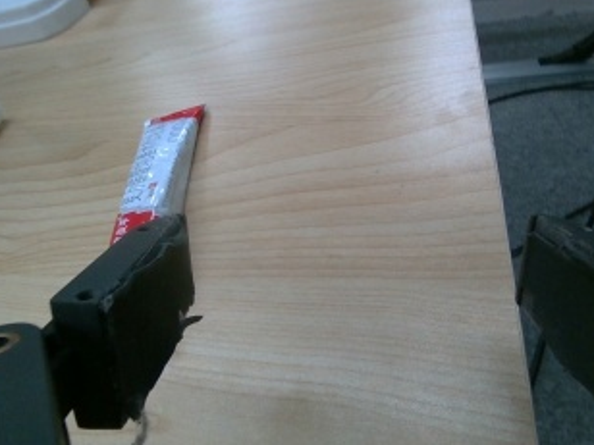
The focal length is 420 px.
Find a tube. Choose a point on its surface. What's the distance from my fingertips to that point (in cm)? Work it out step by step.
Where the fingertips would meet: pixel (354, 245), depth ≈ 11.2 cm
Tube: pixel (159, 174), depth ≈ 17.4 cm
Forward = object depth − fingertip depth = 17.4 − 11.2 = 6.2 cm
Right of the fingertips ≈ -7.6 cm
Down from the fingertips ≈ -2.5 cm
Total distance = √(forward² + right² + down²) = √(6.2² + (-7.6)² + (-2.5)²) = 10.1 cm
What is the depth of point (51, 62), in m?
0.325
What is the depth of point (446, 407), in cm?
10.9
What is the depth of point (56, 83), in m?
0.298
